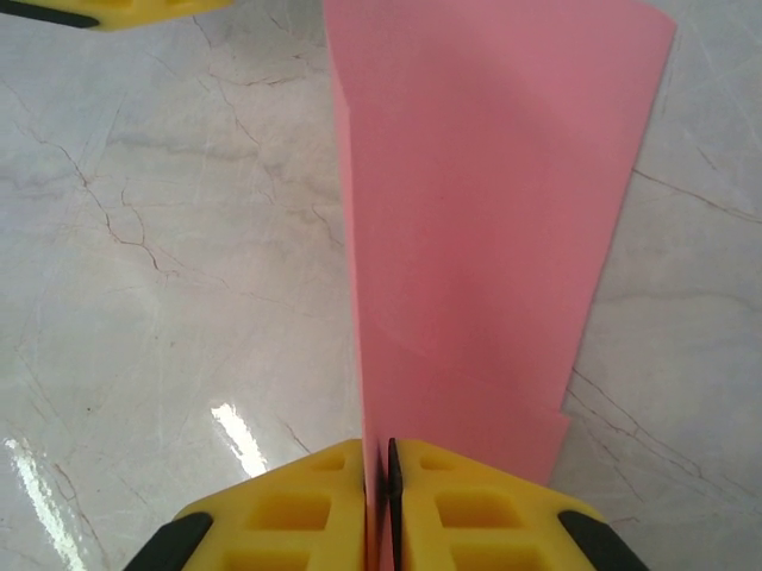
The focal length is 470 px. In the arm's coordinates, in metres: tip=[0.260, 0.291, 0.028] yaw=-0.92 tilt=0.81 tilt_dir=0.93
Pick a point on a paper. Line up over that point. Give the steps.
Paper: pixel (493, 115)
Going straight down, the gripper lands at: (404, 459)
Offset right in the picture ≈ 0.028 m
Offset up in the picture ≈ 0.085 m
Picture right, in the arm's axes = (cos(yaw), sin(yaw)) = (cos(-0.92), sin(-0.92)) = (0.606, -0.796)
Picture up, in the arm's axes = (-sin(yaw), cos(yaw)) = (0.796, 0.606)
Move = offset right × picture right + offset up × picture up = 0.028 × (0.606, -0.796) + 0.085 × (0.796, 0.606) = (0.085, 0.029) m
Target = tip + move = (0.260, 0.291) + (0.085, 0.029) = (0.345, 0.320) m
Length of the move = √(0.085² + 0.029²) = 0.090 m
Lined up already (within 0.02 m)? 0.090 ≥ 0.02, so no
